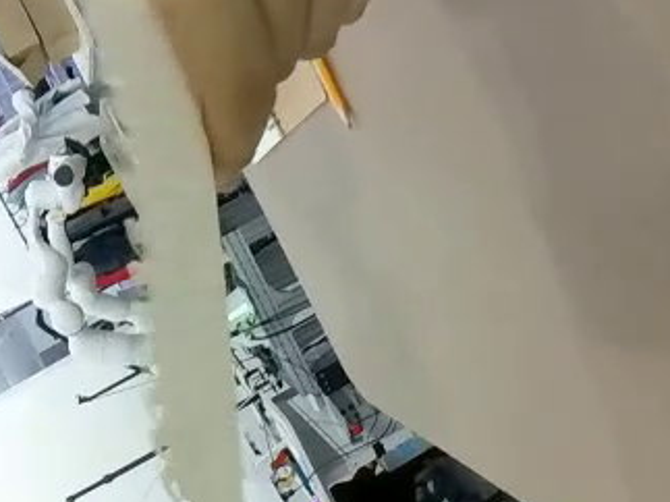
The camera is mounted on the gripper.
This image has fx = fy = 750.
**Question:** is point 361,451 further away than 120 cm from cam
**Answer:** Yes

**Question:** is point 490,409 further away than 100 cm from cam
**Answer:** No

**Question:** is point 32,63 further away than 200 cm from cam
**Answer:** No

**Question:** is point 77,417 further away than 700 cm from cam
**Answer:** No

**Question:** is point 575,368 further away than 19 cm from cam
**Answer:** Yes

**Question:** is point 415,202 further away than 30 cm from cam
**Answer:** Yes

